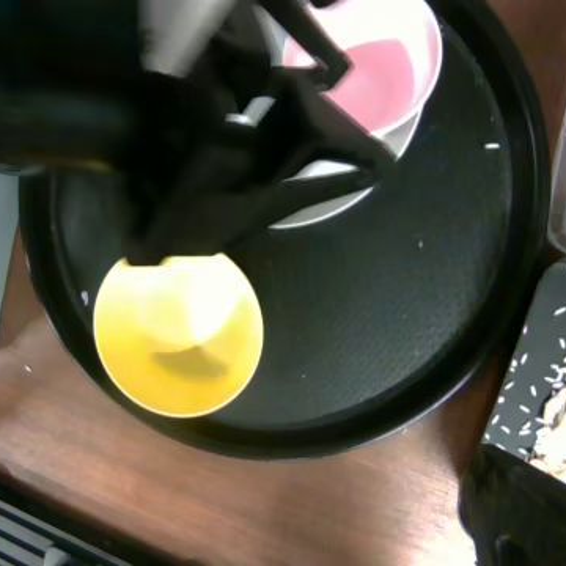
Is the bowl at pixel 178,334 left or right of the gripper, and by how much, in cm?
Left: 3.1 centimetres
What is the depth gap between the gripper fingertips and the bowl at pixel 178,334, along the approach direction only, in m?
Roughly 0.265 metres
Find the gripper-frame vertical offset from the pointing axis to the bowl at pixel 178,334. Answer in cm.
Down: 12.7 centimetres
